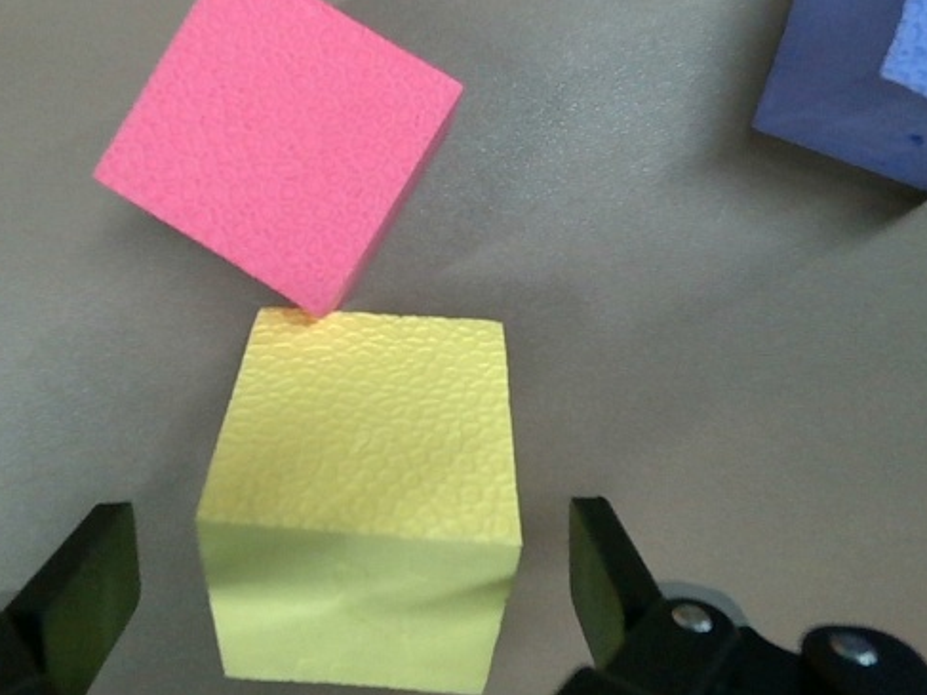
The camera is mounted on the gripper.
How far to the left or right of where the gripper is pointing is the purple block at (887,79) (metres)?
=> right: 0.114 metres
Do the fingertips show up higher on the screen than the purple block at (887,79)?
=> no
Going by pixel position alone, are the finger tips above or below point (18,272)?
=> below
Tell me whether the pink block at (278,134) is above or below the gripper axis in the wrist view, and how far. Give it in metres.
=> up: 0.083 metres
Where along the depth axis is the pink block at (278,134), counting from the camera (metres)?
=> 0.161 metres
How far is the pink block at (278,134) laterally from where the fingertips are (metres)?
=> left: 0.016 metres
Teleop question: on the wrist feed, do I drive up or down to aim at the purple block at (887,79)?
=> up
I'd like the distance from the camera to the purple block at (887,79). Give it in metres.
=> 0.155 metres
